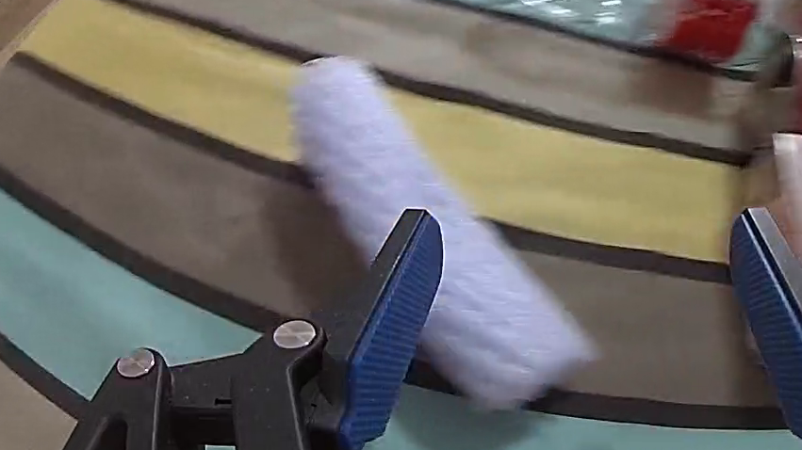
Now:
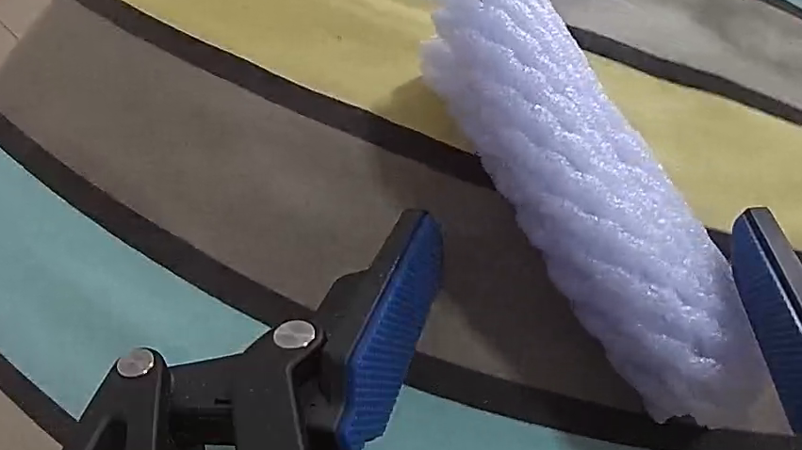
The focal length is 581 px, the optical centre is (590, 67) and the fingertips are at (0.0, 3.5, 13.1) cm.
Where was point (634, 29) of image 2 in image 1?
[403, 60]
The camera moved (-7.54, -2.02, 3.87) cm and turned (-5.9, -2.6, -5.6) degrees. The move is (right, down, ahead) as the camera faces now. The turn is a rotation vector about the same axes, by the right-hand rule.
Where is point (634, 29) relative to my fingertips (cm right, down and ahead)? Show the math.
In image 1: (403, 60)
Lens distortion: small
With the camera's turn undone = (403, 60) rotated by (5.9, 2.6, 5.6) degrees = (435, -16)
Parallax in x = 435 − 634 = -199 px
Pixels from centre = 435 − 590 = -155 px
Depth = (focal length × move right − pixels from centre × move ahead) ÷ parallax = (581 × (-7.54) − (-155) × 3.87) ÷ (-199) = (-4380.74 − (-599.85)) ÷ (-199) = -3780.89 ÷ (-199) = 19.0 cm
Right of the camera = (x − centre x) × depth ÷ focal length = (634 − 590) × 19.0 ÷ 581 = 1.4 cm
Down from the camera = (y − centre y) × depth ÷ focal length = (29 − 67) × 19.0 ÷ 581 = -1.2 cm
From the fingertips = (right, down, depth) − fingertips = (1.4, -1.2, 19.0) − (0.0, 3.5, 13.1) = (1.4, -4.7, 5.9) cm
Between the fingers? no
